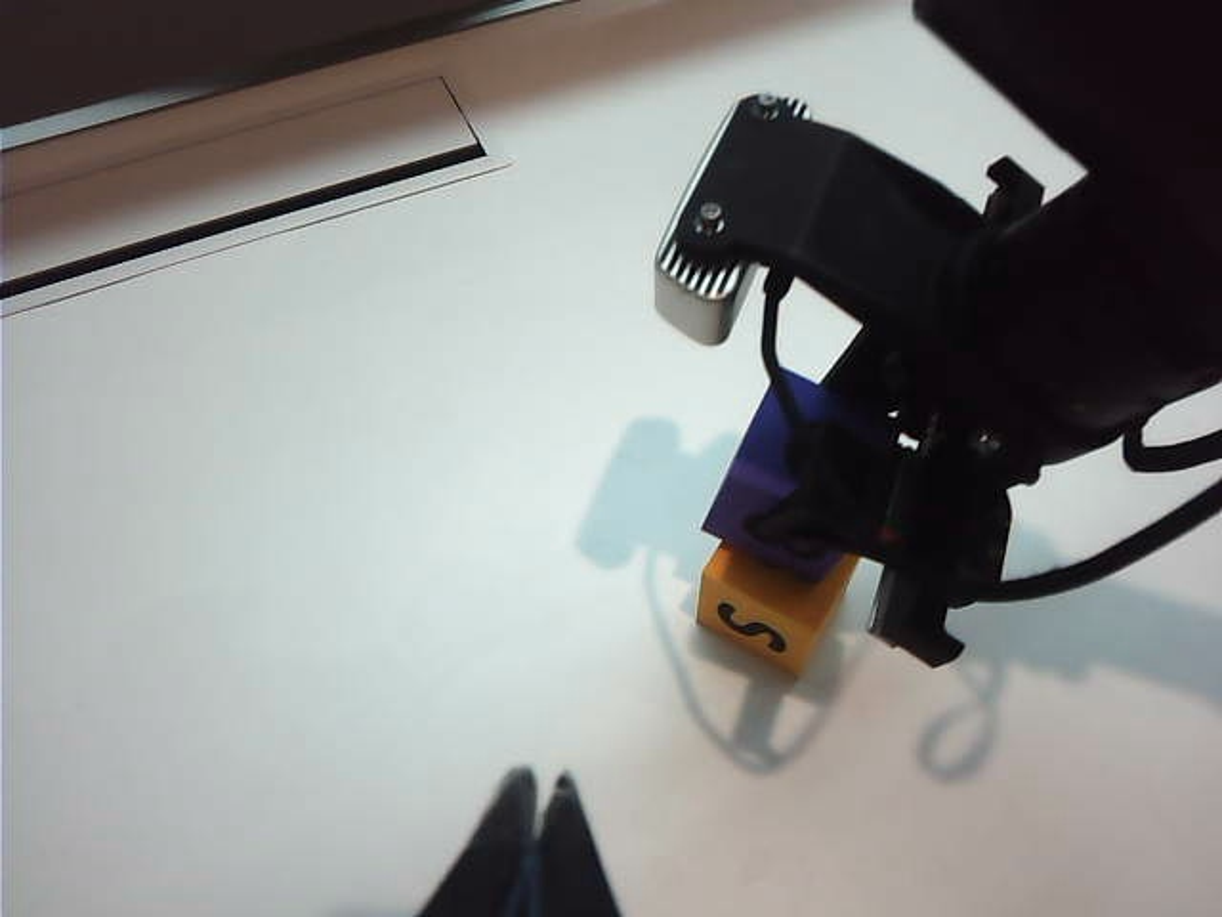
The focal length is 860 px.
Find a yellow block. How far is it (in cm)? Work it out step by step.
Location: (774, 612)
Opposite edges: (713, 557), (831, 618)
Apparent span = √((831 − 713)² + (618 − 557)²) = 133 px
Physical span ≈ 5.1 cm
Distance from the camera = focal length × physical span / apparent span = 860 × 5.1 / 133 = 33.0 cm
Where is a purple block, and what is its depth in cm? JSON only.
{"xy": [757, 482], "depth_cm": 30.0}
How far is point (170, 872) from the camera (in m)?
0.338
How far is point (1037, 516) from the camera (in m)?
0.417
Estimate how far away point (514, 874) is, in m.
0.083
